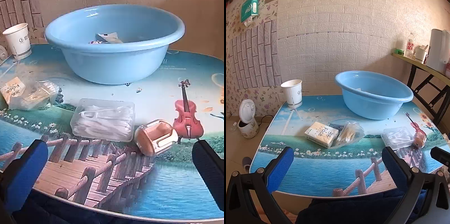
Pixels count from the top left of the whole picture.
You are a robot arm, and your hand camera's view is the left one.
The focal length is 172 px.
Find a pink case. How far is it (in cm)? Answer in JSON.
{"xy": [156, 137], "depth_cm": 19.2}
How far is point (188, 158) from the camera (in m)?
0.19
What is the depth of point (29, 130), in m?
0.23
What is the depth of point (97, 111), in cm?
22.8
